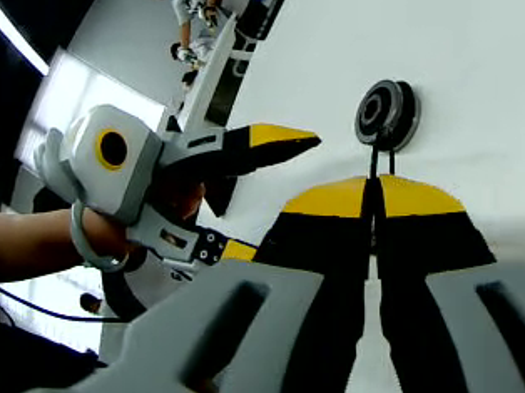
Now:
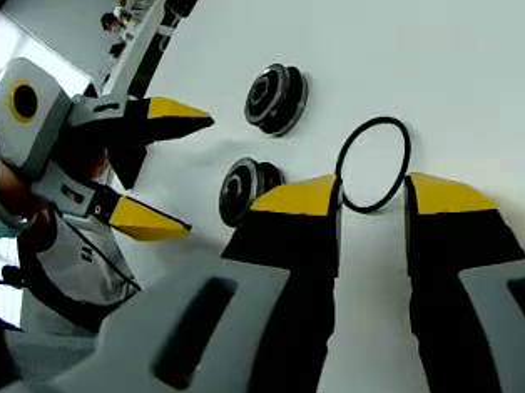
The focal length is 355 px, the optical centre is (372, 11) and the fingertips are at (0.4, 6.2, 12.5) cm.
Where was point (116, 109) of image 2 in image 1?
[212, 142]
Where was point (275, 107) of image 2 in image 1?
[391, 125]
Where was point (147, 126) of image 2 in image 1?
[249, 154]
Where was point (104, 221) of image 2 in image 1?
[211, 265]
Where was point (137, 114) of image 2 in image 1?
[238, 144]
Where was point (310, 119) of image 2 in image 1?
[426, 133]
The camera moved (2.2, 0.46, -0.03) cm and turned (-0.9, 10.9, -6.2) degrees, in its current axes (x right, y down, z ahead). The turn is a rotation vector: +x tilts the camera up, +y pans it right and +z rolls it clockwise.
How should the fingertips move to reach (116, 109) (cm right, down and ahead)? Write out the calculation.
Same point in image 1: (212, 142)
Lens distortion: too large to triangulate
Depth ≈ 19.9 cm
Right of the camera ≈ -18.4 cm
Down from the camera ≈ 7.1 cm
Offset = (right, down, depth) - fingertips = (-18.4, 7.1, 19.9) - (0.4, 6.2, 12.5) = (-18.8, 0.9, 7.4) cm
If I closed now, would that point be between the fingertips? no
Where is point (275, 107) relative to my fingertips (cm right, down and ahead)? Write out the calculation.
Same point in image 1: (391, 125)
Lens distortion: too large to triangulate
Depth ≈ 18.8 cm
Right of the camera ≈ -5.5 cm
Down from the camera ≈ 5.4 cm
Offset = (right, down, depth) - fingertips = (-5.5, 5.4, 18.8) - (0.4, 6.2, 12.5) = (-5.9, -0.8, 6.3) cm
If I closed now, would that point be between the fingertips? no
